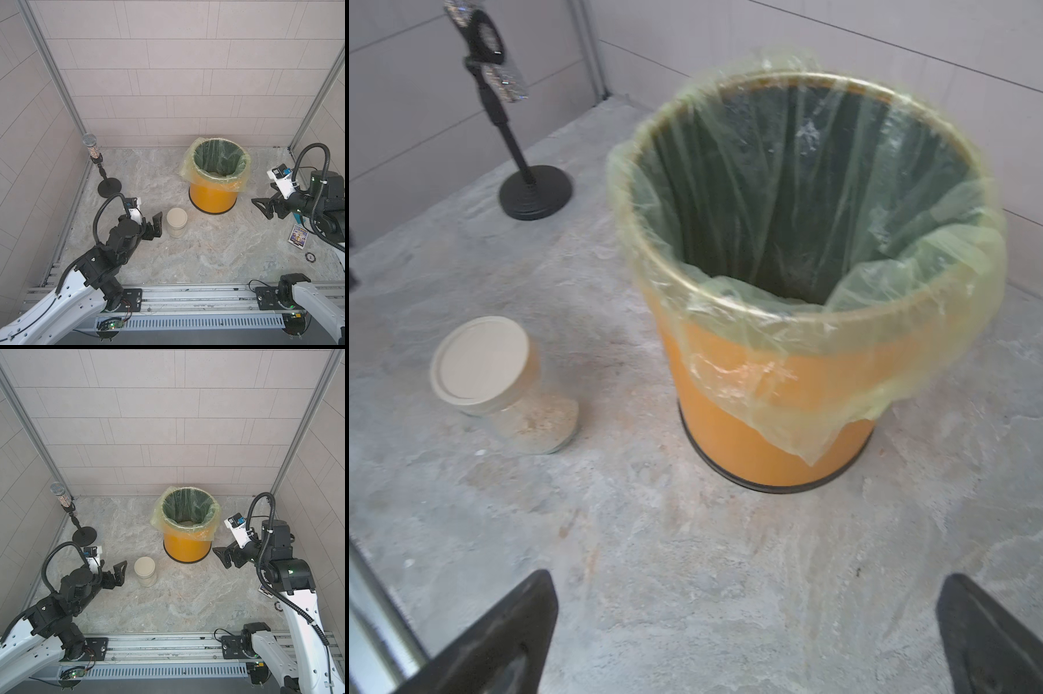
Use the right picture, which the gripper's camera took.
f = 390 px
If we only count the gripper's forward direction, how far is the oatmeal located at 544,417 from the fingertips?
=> Close to 0.251m.
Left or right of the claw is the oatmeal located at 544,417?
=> Should be left.
